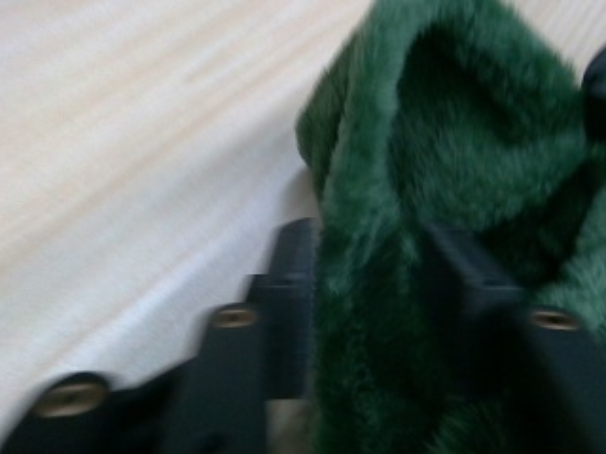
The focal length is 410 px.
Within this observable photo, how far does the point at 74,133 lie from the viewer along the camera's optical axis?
0.154m

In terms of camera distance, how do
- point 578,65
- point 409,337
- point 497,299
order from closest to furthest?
point 497,299, point 409,337, point 578,65

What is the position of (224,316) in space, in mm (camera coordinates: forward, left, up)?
(68, 13, -15)

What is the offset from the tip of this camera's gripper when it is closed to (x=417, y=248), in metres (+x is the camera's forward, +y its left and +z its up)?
(-0.015, -0.010, 0.002)

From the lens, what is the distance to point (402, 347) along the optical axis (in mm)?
95

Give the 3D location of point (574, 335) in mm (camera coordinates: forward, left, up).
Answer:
(59, -41, -17)

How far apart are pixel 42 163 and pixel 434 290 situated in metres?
0.137

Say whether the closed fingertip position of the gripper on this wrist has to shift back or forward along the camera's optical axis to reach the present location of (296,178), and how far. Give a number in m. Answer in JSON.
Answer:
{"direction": "forward", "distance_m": 0.045}

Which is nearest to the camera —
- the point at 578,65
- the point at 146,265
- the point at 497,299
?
the point at 497,299

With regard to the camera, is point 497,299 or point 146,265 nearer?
point 497,299

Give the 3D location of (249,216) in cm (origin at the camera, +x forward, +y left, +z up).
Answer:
(14.8, 1.9, 0.4)

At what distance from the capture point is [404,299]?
0.314 ft

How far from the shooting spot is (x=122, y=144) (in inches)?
6.09

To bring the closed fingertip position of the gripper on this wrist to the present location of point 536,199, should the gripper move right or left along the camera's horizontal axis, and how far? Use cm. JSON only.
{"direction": "right", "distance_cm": 5.0}

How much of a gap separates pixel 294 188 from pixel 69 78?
98mm

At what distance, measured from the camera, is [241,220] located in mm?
147

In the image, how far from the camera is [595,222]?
4.06 inches

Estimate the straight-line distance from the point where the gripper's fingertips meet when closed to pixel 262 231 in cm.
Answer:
4.6

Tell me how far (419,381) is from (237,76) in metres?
0.143

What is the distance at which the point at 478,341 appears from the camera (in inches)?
2.80

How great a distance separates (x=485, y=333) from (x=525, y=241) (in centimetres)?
4.1

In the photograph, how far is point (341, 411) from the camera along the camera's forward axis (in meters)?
0.094

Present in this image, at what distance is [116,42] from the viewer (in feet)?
0.585

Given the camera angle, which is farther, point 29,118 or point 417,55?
point 29,118

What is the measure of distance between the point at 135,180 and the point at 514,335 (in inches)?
5.12

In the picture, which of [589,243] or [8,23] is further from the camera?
[8,23]

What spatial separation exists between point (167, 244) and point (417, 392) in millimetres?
90
